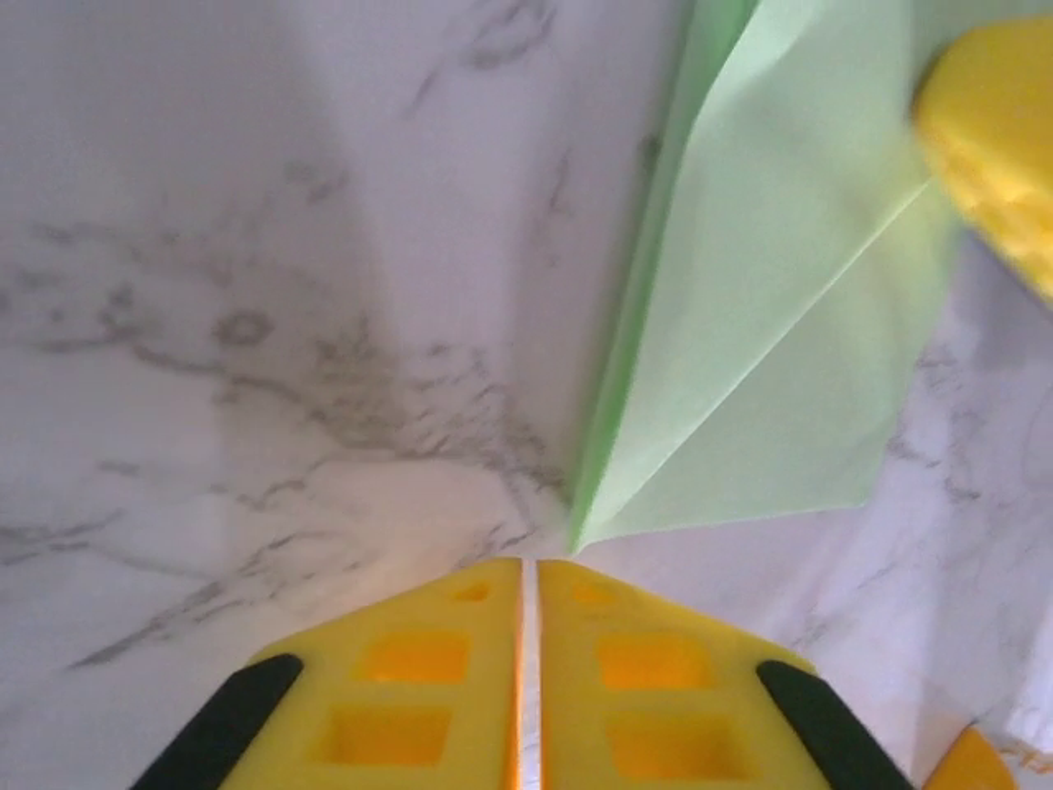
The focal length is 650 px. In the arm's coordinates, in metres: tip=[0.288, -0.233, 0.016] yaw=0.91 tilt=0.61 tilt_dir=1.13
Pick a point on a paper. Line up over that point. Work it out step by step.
Paper: at (775, 313)
Spot straight below the gripper: (508, 570)
Offset right in the image ≈ 0.054 m
Offset up in the image ≈ 0.033 m
Image right, in the arm's axes = (cos(yaw), sin(yaw)) = (cos(0.91), sin(0.91)) = (0.614, 0.790)
Image up, in the arm's axes = (-sin(yaw), cos(yaw)) = (-0.790, 0.614)
Move = offset right × image right + offset up × image up = 0.054 × (0.614, 0.790) + 0.033 × (-0.790, 0.614) = (0.007, 0.063) m
Target = tip + move = (0.288, -0.233) + (0.007, 0.063) = (0.295, -0.170) m
Distance to move = √(0.007² + 0.063²) = 0.063 m
Lined up before moving (within 0.02 m)? 0.063 ≥ 0.02, so no
